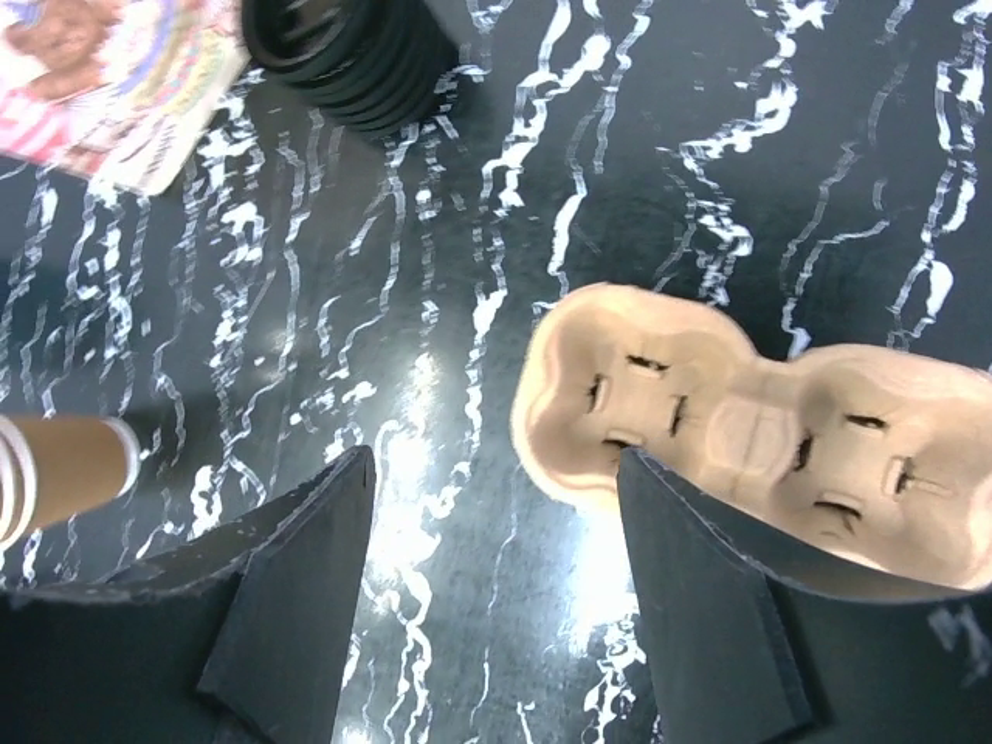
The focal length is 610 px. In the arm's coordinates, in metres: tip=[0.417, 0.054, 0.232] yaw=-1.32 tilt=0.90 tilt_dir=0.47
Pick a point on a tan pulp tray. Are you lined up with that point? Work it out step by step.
Tan pulp tray: at (856, 448)
Spot straight below the gripper: (588, 415)
Gap right in the image ≈ 0.129 m
Gap up in the image ≈ -0.017 m
Image right, in the arm's axes = (cos(yaw), sin(yaw)) = (cos(-1.32), sin(-1.32)) = (0.248, -0.969)
Image up, in the arm's axes = (-sin(yaw), cos(yaw)) = (0.969, 0.248)
Move = gap right * image right + gap up * image up = 0.129 * (0.248, -0.969) + (-0.017) * (0.969, 0.248) = (0.016, -0.129) m
Goal = tip + move = (0.417, 0.054) + (0.016, -0.129) = (0.433, -0.075) m
Length of the move = sqrt(0.016^2 + (-0.129)^2) = 0.130 m
Lined up (within 0.02 m)? 0.130 >= 0.02, so no
